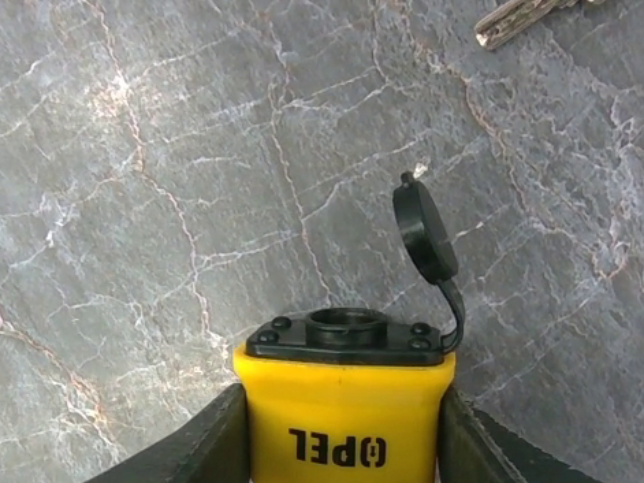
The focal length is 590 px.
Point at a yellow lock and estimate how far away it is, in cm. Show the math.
Location: (343, 418)
Endpoints: (249, 420), (436, 427)
Size in pixels = √((436 - 249)² + (427 - 420)²) = 187 px
Physical size ≈ 4.2 cm
Depth = focal length × physical size / size in pixels = 590 × 4.2 / 187 = 13.3 cm
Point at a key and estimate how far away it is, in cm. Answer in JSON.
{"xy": [492, 34], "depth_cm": 14.1}
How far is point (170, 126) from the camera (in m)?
0.147
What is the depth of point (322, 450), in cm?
13.1
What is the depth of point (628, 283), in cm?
15.0
